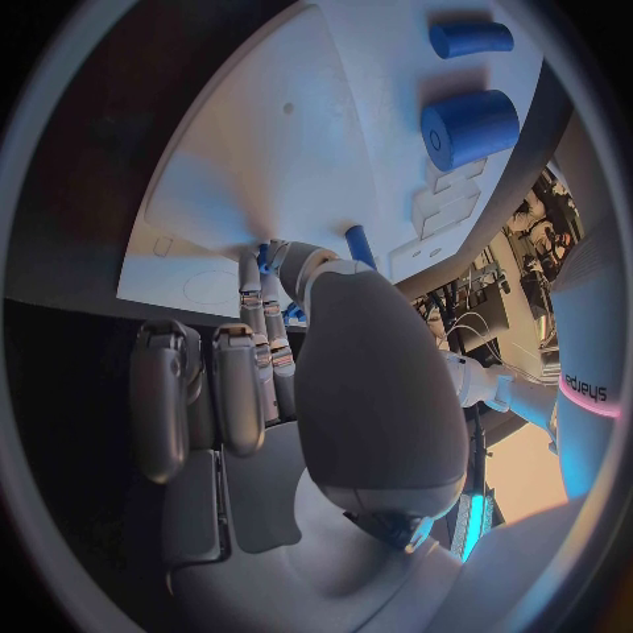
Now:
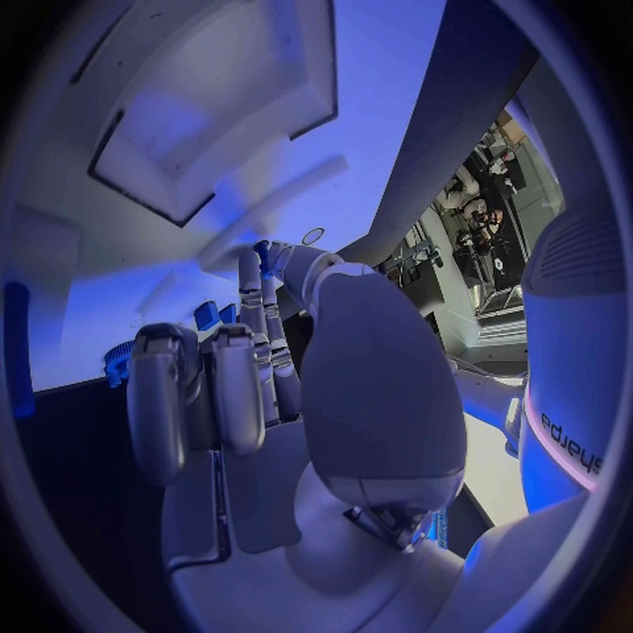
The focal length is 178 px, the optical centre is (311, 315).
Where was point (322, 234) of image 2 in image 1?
[436, 252]
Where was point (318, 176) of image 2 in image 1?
[448, 226]
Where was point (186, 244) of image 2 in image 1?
[394, 244]
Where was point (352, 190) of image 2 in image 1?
[456, 231]
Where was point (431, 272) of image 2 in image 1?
[498, 296]
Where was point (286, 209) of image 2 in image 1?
[433, 238]
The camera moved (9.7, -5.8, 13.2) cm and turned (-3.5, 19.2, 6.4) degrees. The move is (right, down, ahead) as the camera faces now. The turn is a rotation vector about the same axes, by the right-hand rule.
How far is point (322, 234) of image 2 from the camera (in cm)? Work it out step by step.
In image 1: (436, 252)
Lens distortion: too large to triangulate
Depth ≈ 16.6 cm
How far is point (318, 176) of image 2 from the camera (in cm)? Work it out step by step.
In image 1: (448, 226)
Lens distortion: too large to triangulate
Depth ≈ 9.5 cm
